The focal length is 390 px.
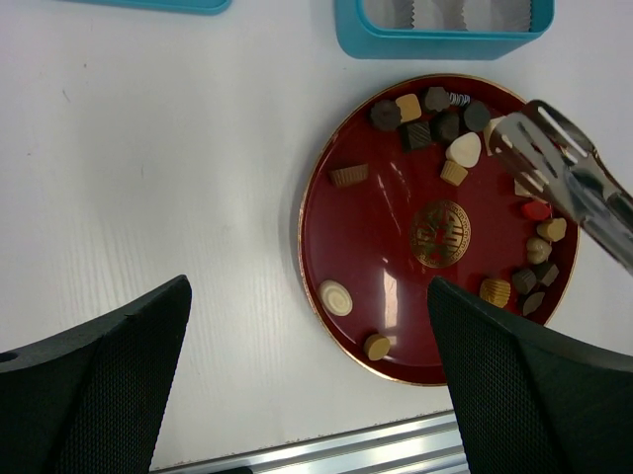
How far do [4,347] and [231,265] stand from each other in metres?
0.193

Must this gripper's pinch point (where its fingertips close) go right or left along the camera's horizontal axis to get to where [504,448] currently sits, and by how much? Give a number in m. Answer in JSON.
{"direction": "right", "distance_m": 0.048}

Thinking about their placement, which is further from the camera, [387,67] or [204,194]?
[387,67]

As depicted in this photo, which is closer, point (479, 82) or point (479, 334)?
point (479, 334)

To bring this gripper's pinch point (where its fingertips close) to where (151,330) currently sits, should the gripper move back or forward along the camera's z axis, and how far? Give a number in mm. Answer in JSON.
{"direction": "back", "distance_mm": 36}

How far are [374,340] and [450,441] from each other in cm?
16.6

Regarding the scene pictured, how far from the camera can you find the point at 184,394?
13.84 inches

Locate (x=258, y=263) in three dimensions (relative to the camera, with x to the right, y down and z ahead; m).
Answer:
(-0.054, 0.022, 0.356)

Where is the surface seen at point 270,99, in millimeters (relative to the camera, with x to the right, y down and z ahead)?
(-42, -125, 344)

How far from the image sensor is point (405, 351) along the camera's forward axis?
39.5cm

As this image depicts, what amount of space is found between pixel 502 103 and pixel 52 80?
0.398 metres

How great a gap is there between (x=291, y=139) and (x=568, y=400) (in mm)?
315

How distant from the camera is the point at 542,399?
77 mm

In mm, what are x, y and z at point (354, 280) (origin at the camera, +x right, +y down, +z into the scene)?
(36, 40, 375)

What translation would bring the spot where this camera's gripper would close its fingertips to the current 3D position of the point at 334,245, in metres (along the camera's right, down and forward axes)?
(0.020, -0.012, 0.217)

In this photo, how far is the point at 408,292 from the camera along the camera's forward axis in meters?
0.390

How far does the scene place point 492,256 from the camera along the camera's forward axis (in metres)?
0.408

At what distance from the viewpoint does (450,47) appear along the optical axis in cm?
34.8

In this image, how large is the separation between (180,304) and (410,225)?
0.933 feet

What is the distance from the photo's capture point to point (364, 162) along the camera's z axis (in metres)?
0.364

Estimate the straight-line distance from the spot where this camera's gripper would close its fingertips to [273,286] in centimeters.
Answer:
21.7

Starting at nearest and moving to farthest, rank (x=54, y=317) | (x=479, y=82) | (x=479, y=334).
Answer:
(x=479, y=334)
(x=54, y=317)
(x=479, y=82)

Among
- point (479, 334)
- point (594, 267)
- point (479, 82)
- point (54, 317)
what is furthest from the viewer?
point (594, 267)

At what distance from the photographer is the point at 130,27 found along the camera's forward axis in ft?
1.028

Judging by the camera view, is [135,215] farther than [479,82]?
No

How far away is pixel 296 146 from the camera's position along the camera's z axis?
354mm

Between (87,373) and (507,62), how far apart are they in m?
0.449
